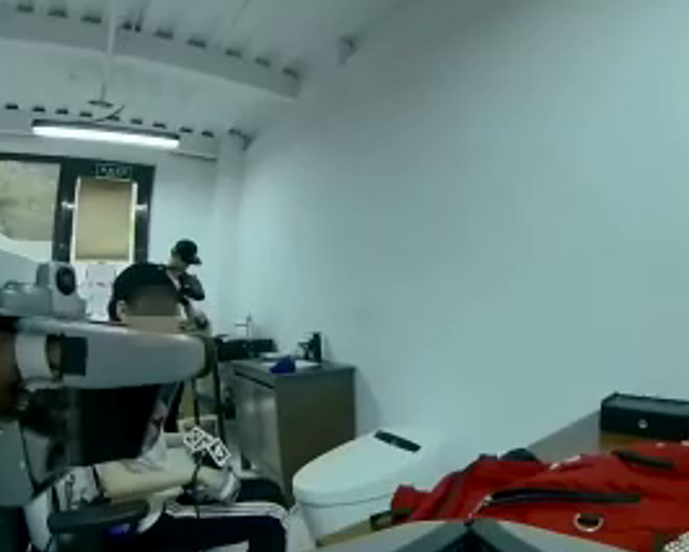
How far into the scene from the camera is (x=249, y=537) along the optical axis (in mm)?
1067

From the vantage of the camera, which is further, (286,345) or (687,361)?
(286,345)

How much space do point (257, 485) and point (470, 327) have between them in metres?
0.970

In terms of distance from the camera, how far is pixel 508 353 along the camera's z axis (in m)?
1.307

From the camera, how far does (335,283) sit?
2381 millimetres

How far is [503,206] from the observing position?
1.377 meters

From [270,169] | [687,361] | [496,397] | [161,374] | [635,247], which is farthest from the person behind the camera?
[270,169]

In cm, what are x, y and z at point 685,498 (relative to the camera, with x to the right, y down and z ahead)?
(33.5, 22.6, 25.5)

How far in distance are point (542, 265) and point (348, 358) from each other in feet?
4.305

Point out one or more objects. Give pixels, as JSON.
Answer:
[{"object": "red backpack", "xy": [620, 488]}]

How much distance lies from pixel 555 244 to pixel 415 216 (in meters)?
0.737

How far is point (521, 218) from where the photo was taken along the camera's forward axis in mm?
1304

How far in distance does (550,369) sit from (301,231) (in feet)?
6.568

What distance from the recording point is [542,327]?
1.198 m

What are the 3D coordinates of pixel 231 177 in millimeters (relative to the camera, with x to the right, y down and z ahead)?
(-1142, -984, 4117)

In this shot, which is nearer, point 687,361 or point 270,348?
point 687,361

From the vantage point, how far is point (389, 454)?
142.9cm

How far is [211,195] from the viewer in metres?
4.367
